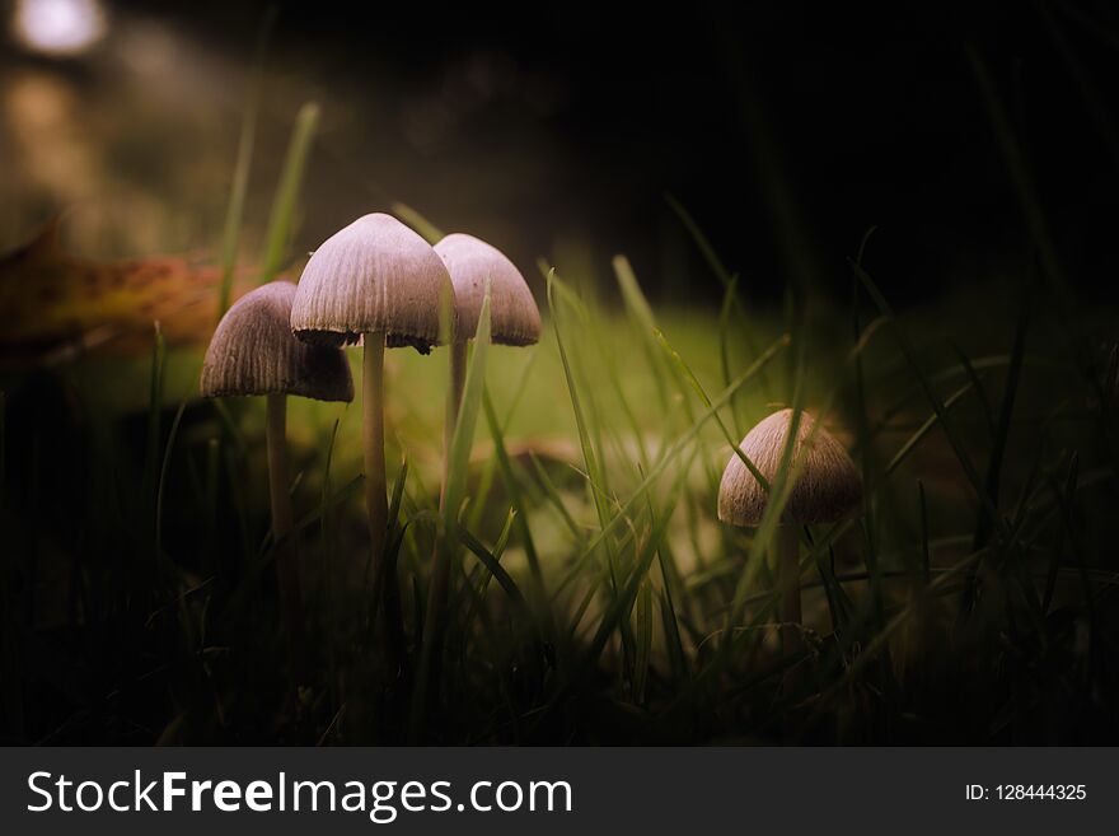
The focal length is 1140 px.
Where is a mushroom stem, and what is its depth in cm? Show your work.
Position in the image: (379, 494)
Edge pixels: (366, 334), (394, 664)
Size in pixels = sqrt((394 - 366)^2 + (664 - 334)^2) = 331 px
Real size ≈ 4.5 cm
Depth = focal length * real size / size in pixels = 1140 * 4.5 / 331 = 15.5 cm
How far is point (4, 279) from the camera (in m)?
0.214
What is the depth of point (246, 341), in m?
0.159
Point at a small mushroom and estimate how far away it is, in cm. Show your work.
Position in the image: (375, 316)
Edge pixels: (375, 213), (394, 629)
Size in pixels = sqrt((394 - 375)^2 + (629 - 213)^2) = 416 px
Real size ≈ 5.4 cm
Depth = focal length * real size / size in pixels = 1140 * 5.4 / 416 = 14.8 cm
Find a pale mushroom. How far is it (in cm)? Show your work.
Position in the image: (504, 328)
Edge pixels: (431, 634), (492, 248)
Size in pixels = sqrt((492 - 431)^2 + (634 - 248)^2) = 391 px
Real size ≈ 5.7 cm
Depth = focal length * real size / size in pixels = 1140 * 5.7 / 391 = 16.6 cm
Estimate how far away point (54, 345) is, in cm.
23.9
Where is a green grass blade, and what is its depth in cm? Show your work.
Position in the image: (243, 166)
Edge pixels: (218, 318), (268, 10)
Size in pixels = sqrt((268 - 218)^2 + (318 - 10)^2) = 312 px
Real size ≈ 5.4 cm
Depth = focal length * real size / size in pixels = 1140 * 5.4 / 312 = 19.7 cm
